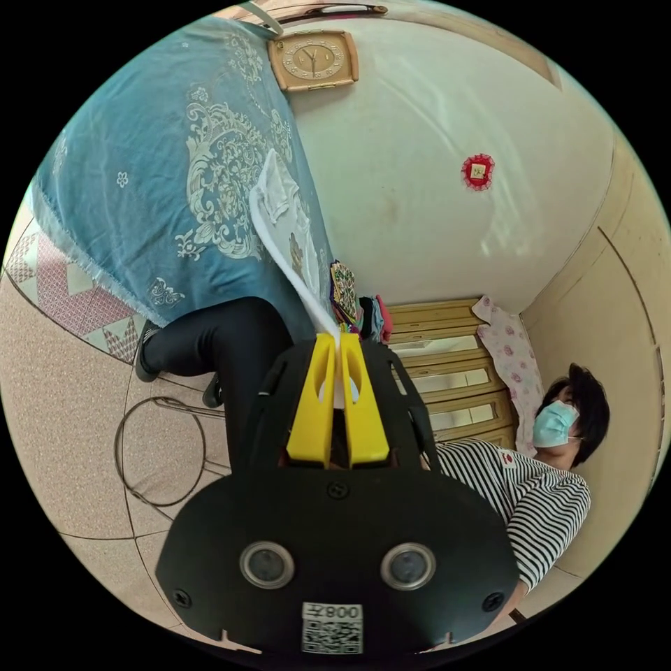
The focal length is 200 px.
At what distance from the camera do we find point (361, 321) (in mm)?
1934

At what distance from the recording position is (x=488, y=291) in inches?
88.86

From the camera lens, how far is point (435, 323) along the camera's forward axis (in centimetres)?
234.1

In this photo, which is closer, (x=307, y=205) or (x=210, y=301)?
(x=210, y=301)

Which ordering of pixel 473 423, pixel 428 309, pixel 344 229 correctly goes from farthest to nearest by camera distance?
1. pixel 428 309
2. pixel 473 423
3. pixel 344 229

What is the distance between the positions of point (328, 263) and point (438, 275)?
4.469 feet

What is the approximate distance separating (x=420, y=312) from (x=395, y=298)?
0.385 meters

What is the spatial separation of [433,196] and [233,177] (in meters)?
1.551

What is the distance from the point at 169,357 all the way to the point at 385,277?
212.3 cm

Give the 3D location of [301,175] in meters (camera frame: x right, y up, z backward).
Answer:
(-0.200, 0.938, -0.864)

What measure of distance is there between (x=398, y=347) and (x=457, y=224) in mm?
1522

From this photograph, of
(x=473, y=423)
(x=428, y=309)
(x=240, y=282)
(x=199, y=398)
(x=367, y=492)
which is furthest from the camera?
(x=428, y=309)

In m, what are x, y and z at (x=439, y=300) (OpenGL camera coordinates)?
(1.435, 0.573, -2.512)

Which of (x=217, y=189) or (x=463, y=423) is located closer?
(x=217, y=189)

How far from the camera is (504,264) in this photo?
1781 mm

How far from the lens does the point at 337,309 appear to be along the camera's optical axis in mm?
1574

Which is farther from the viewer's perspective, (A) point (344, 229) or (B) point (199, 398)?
(A) point (344, 229)

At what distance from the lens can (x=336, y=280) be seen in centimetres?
152.7

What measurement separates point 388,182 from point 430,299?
174.0cm

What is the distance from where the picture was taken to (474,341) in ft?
7.084

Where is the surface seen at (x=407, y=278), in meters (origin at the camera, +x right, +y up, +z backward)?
(0.825, 0.736, -2.140)

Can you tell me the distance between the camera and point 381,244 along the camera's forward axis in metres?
1.705

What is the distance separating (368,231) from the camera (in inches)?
61.90
